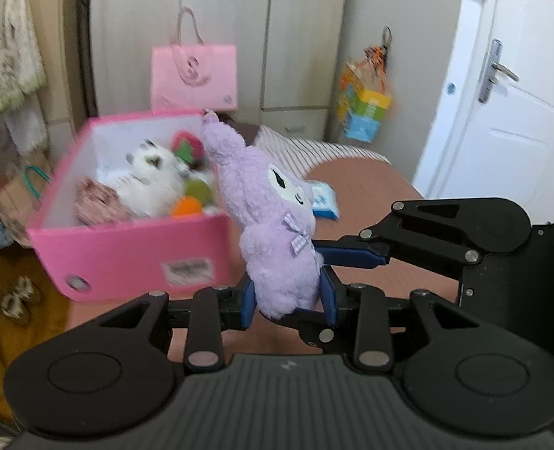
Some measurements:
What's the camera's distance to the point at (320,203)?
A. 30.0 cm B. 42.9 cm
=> B.
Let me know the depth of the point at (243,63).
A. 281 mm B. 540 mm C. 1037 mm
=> C.
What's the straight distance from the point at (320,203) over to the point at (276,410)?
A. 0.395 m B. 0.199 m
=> A.
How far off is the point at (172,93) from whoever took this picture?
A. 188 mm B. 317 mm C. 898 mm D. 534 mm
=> C.
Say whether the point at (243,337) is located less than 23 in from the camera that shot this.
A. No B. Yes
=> B.
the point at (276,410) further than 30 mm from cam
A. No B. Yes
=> B.
